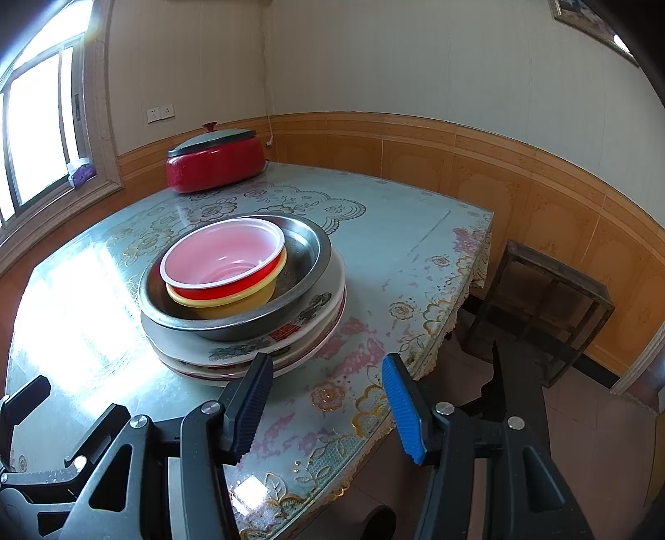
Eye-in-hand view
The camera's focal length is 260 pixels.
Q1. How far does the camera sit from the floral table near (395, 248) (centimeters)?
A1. 36.1 cm

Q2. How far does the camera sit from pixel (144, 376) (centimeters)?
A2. 19.7 cm

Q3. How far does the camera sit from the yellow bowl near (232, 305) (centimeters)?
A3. 18.6 cm

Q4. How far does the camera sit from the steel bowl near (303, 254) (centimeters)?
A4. 24.2 cm

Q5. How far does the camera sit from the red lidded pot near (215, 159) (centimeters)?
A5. 58.8 cm

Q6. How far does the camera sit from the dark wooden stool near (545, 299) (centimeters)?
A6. 91.8 cm

